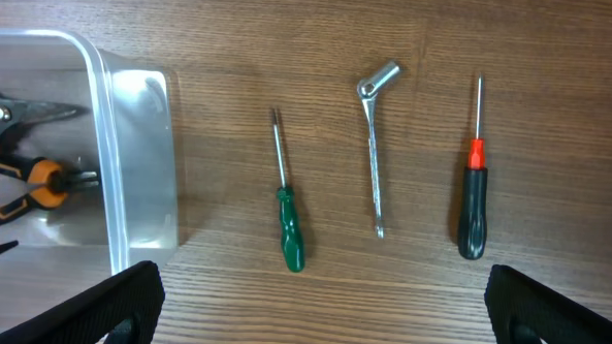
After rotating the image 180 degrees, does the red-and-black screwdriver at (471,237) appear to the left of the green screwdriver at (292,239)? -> yes
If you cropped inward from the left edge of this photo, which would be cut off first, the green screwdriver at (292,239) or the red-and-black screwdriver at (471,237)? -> the green screwdriver
